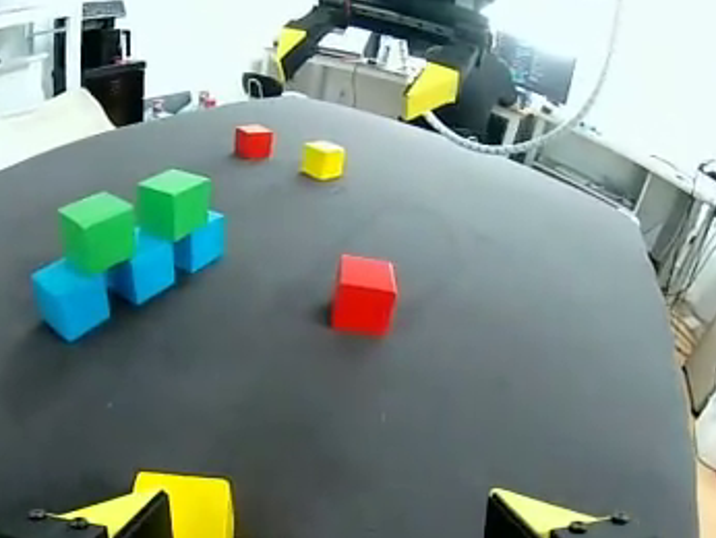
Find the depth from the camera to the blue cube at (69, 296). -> 18.5 centimeters
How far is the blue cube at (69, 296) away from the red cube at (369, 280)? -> 15.3 centimeters
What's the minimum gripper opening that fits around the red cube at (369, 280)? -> 3.1 centimeters
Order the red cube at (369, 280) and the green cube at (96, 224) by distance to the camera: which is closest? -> The green cube
